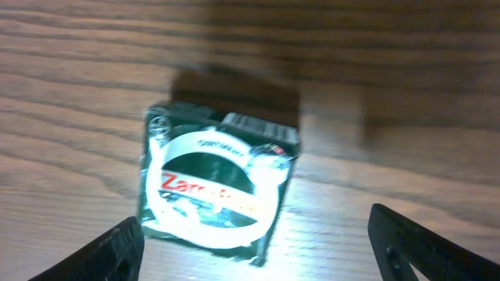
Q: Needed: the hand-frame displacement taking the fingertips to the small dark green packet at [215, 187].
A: left: 1.2 cm; up: 1.7 cm; forward: 0.4 cm
